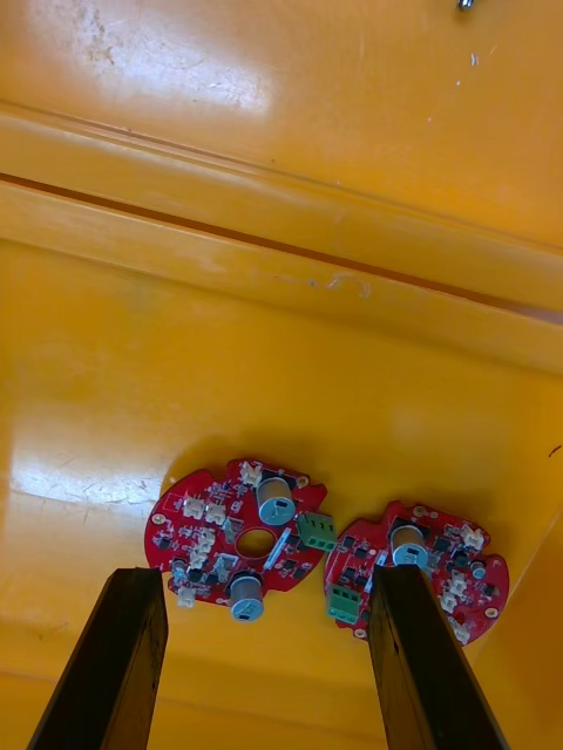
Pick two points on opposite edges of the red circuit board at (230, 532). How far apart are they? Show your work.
Physical size ≈ 7.5 cm
Endpoints: (145, 527), (298, 536)
Apparent size = √((298 − 145)² + (536 − 527)²) = 153 px
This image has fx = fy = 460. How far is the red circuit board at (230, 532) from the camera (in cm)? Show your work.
Distance from the camera = focal length × physical size / apparent size = 460 × 7.5 / 153 = 22.5 cm
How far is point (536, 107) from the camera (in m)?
0.17
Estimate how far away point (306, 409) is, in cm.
21.1
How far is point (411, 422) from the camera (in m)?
0.21
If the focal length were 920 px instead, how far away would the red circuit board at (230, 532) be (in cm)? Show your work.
Distance from the camera = focal length × physical size / apparent size = 920 × 7.5 / 153 = 45.1 cm
